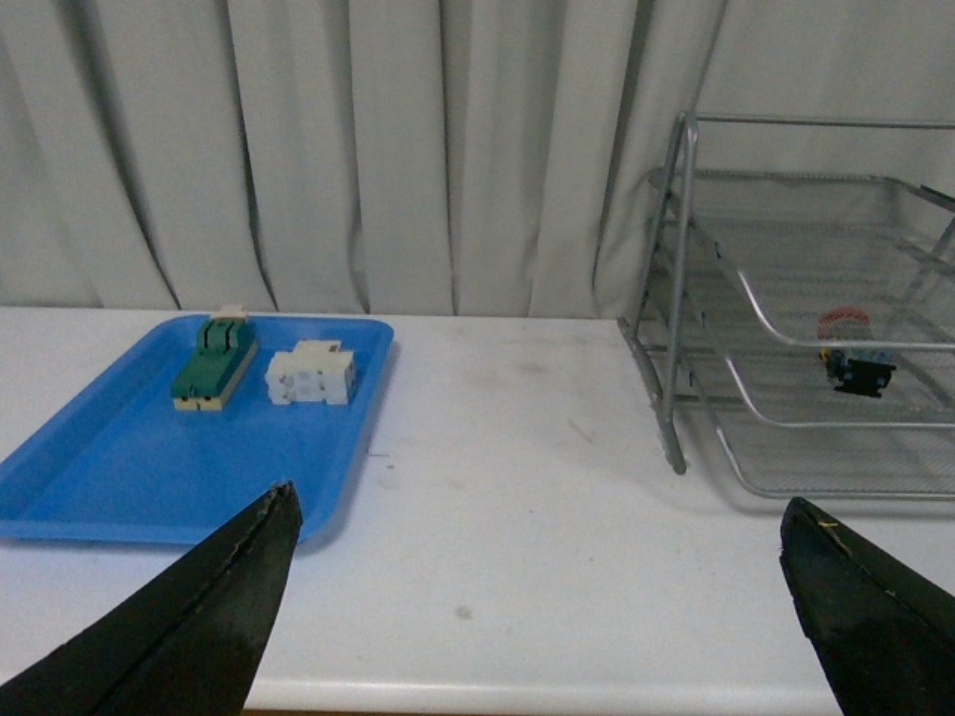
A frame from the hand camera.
Horizontally in the photo, is the path from the white block component seen at [309, 373] to the flat blue plastic tray seen at [90, 478] to the right or to the left?
1: left 2: right
-> 1
Pick up or down. In the frame, which way is the flat blue plastic tray seen at [90, 478] from the green flat component seen at [209, 370]?
1: down 2: up
-> 1
So if the white block component seen at [309, 373] were to go to where the green flat component seen at [209, 370] is, what's that move in the camera's left/right, up/down and forward/back?
1: left by 10.3 centimetres / up by 0.3 centimetres / forward by 1.5 centimetres 2: right by 10.3 centimetres / up by 0.3 centimetres / forward by 1.5 centimetres
-> 1
